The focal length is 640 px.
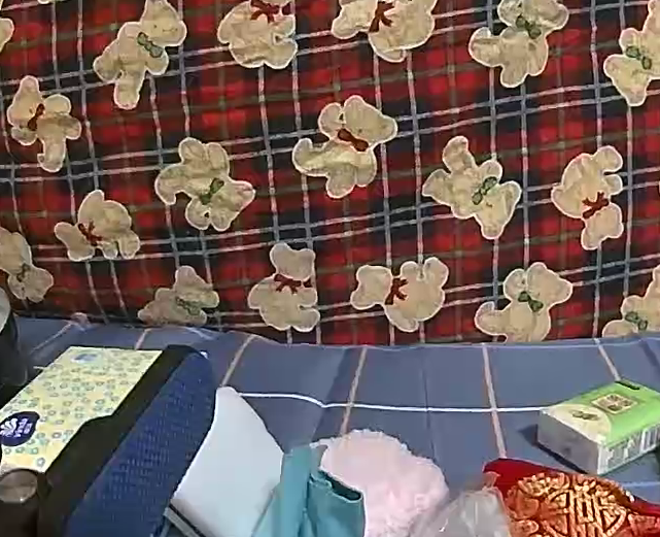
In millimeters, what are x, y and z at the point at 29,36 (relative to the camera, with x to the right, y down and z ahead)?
(-250, -169, 443)

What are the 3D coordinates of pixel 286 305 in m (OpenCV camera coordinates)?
(-0.035, 0.030, 0.509)

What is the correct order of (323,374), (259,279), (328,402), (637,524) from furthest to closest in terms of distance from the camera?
(259,279), (323,374), (328,402), (637,524)

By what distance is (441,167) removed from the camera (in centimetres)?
45.5

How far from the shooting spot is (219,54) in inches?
17.17

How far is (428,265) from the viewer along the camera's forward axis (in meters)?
0.484

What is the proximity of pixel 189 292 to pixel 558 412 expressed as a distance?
0.306 m

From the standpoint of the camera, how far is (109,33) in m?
0.436

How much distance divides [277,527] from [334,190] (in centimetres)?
28.1

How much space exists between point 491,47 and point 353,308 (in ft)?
0.744

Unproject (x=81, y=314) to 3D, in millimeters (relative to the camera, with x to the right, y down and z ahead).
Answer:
(-222, 46, 532)

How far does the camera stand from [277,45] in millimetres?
431

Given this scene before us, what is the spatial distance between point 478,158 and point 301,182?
133 mm

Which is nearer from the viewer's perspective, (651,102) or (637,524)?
(637,524)

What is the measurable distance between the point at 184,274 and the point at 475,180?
9.45 inches

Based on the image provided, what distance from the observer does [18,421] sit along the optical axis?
275 mm

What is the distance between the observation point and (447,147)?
0.448 m

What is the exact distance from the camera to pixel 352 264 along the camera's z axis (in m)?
0.489

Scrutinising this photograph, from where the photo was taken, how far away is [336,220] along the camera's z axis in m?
0.474

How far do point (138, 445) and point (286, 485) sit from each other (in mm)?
156

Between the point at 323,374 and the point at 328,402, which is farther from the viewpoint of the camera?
the point at 323,374

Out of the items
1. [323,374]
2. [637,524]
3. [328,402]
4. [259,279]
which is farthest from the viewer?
[259,279]

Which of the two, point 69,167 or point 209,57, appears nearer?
point 209,57
